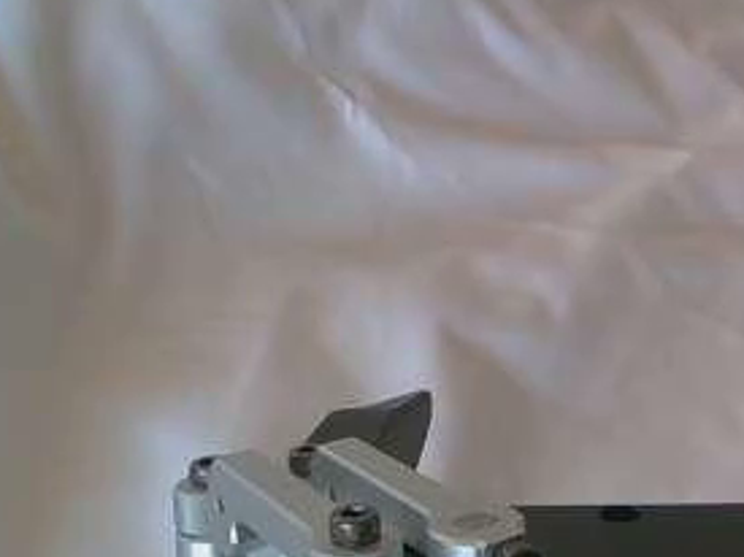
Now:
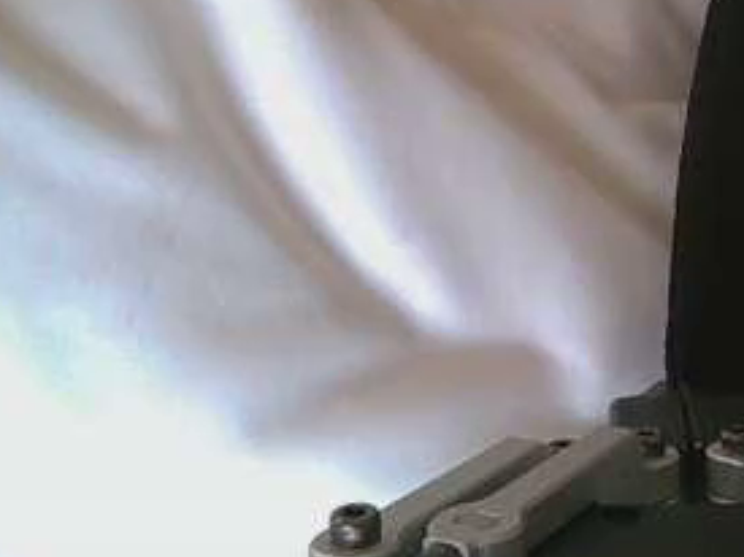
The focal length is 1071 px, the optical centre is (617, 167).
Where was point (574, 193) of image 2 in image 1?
out of view
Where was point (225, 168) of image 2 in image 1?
out of view
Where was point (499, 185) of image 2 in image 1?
out of view
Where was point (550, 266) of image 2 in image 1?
out of view
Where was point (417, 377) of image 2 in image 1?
out of view
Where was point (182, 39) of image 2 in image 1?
out of view
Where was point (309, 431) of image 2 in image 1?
out of view
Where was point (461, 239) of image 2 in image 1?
out of view
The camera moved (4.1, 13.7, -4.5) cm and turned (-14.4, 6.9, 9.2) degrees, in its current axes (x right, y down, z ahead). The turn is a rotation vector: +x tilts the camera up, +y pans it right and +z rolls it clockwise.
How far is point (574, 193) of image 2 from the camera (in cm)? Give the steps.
Match in image 1: out of view, so can't triangulate
Estimated depth ≈ 24.7 cm
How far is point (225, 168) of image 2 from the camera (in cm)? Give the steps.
Match in image 1: out of view, so can't triangulate
Estimated depth ≈ 22.0 cm
